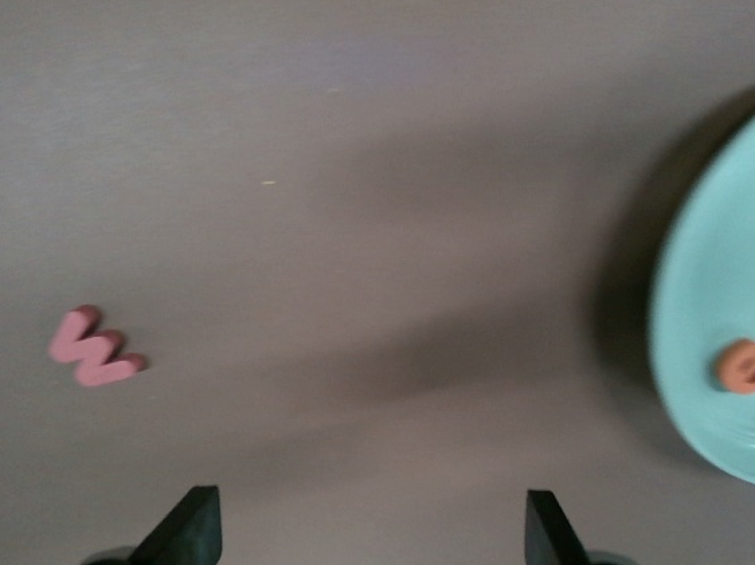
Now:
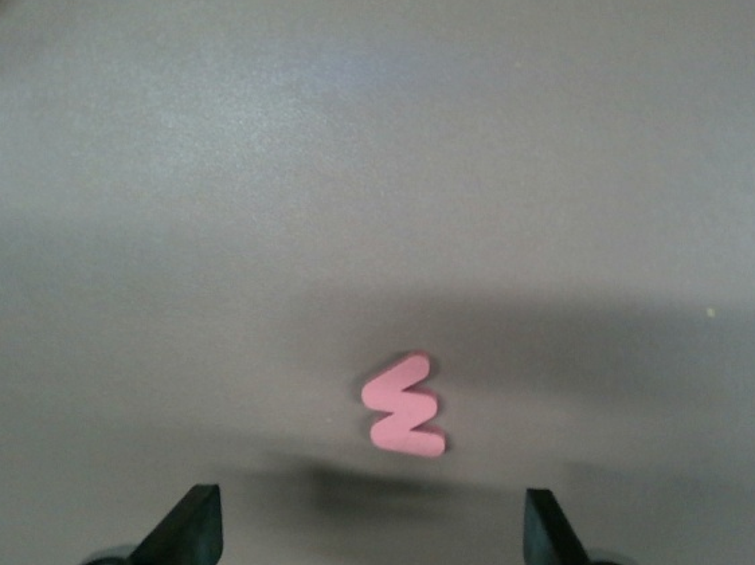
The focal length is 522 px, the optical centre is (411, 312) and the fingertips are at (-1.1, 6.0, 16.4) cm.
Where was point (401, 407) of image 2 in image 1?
[86, 352]
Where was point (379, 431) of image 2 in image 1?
[82, 375]
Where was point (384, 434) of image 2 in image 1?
[87, 375]
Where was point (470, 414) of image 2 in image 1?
[147, 334]
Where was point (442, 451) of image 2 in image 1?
[138, 369]
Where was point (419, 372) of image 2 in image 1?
[82, 322]
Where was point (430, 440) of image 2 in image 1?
[122, 365]
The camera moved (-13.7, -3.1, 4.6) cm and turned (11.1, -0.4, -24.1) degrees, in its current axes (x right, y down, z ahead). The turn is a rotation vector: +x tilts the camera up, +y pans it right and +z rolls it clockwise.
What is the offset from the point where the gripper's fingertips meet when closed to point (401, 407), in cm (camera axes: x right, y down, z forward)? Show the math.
Same point in image 1: (86, 352)
Lens distortion: small
With the camera's turn undone = (86, 352) rotated by (-11.1, 0.4, 24.1) degrees = (79, 314)
Shift in x = 79 - 401 = -322 px
Pixels from centre = 79 - 411 = -332 px
Depth = (focal length * move right - pixels from centre * move ahead) / shift = (522 * (-13.7) - (-332) * 4.6) / (-322) = (-7151.4 - (-1527.2)) / (-322) = -5624.2 / (-322) = 17.5 cm
Right of the camera = (x - centre x) * depth / focal length = (401 - 411) * 17.5 / 522 = -0.3 cm
Down from the camera = (y - centre y) * depth / focal length = (407 - 312) * 17.5 / 522 = 3.2 cm
From the fingertips = (right, down, depth) - fingertips = (-0.3, 3.2, 17.5) - (-1.1, 6.0, 16.4) = (0.8, -2.8, 1.1) cm
Would closing now pinch that exact spot? no
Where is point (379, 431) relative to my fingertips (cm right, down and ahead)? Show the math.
Same point in image 1: (82, 375)
Lens distortion: small
With the camera's turn undone = (82, 375) rotated by (-11.1, 0.4, 24.1) degrees = (64, 334)
Shift in x = 64 - 379 = -315 px
Pixels from centre = 64 - 411 = -347 px
Depth = (focal length * move right - pixels from centre * move ahead) / shift = (522 * (-13.7) - (-347) * 4.6) / (-315) = (-7151.4 - (-1596.2)) / (-315) = -5555.2 / (-315) = 17.6 cm
Right of the camera = (x - centre x) * depth / focal length = (379 - 411) * 17.6 / 522 = -1.1 cm
Down from the camera = (y - centre y) * depth / focal length = (431 - 312) * 17.6 / 522 = 4.0 cm
From the fingertips = (right, down, depth) - fingertips = (-1.1, 4.0, 17.6) - (-1.1, 6.0, 16.4) = (0.0, -2.0, 1.2) cm
Would closing now pinch that exact spot? maybe
